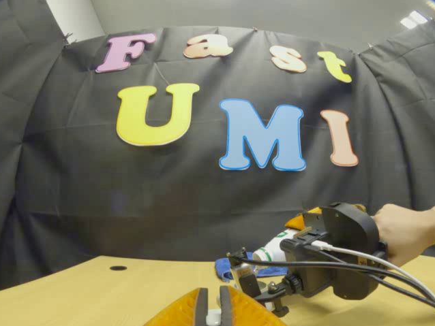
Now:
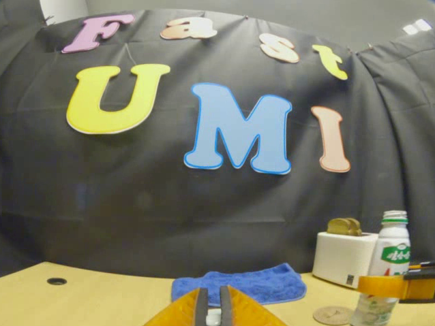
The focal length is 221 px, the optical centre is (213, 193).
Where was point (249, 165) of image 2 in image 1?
[271, 164]
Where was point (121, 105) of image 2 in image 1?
[164, 120]
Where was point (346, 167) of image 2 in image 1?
[354, 161]
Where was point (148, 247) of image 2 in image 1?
[194, 235]
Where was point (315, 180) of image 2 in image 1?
[327, 174]
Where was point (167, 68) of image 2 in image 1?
[197, 87]
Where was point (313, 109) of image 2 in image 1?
[322, 113]
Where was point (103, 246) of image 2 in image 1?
[156, 236]
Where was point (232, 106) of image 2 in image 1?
[254, 117]
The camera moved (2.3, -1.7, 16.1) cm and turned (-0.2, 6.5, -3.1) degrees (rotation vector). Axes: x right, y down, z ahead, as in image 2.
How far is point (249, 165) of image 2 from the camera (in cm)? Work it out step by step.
Match in image 1: (271, 164)
Lens distortion: too large to triangulate
Depth ≈ 67.9 cm
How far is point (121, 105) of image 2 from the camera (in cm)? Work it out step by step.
Match in image 1: (164, 120)
Lens distortion: too large to triangulate
Depth ≈ 60.0 cm
